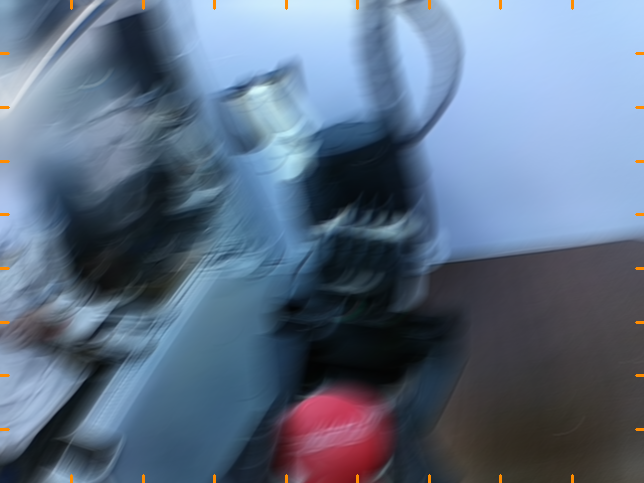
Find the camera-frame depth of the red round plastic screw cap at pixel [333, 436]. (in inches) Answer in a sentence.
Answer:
The range from the camera to the red round plastic screw cap at pixel [333, 436] is 3.1 in.
